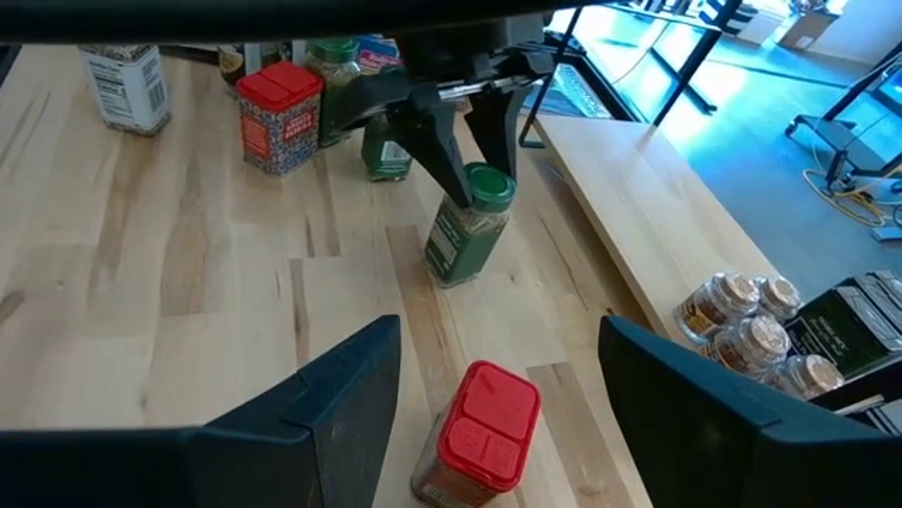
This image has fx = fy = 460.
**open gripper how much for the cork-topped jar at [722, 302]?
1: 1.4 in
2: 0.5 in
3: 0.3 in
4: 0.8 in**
1: 1.4 in

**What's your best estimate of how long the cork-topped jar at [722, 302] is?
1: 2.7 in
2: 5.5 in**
1: 2.7 in

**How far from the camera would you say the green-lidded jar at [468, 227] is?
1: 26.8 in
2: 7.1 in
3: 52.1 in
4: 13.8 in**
4: 13.8 in

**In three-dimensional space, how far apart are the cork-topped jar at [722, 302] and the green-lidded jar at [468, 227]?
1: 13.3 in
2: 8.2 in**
2: 8.2 in

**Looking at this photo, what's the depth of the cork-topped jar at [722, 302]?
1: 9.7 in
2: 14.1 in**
2: 14.1 in

